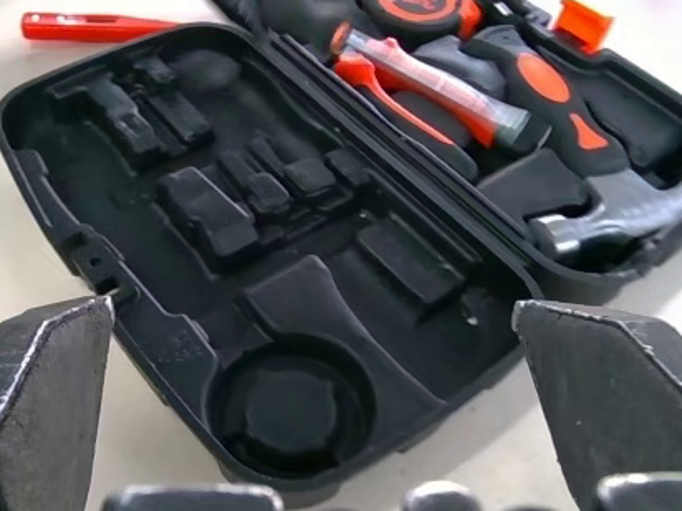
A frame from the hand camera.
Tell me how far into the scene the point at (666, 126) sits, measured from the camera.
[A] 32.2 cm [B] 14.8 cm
A

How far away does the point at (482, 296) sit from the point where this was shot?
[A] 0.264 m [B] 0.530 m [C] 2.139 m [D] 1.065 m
A

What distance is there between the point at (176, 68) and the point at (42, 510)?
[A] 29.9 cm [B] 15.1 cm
A

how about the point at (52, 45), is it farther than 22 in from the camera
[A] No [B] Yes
A

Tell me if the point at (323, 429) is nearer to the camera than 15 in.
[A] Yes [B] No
A

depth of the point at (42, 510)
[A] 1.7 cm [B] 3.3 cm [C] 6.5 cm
C

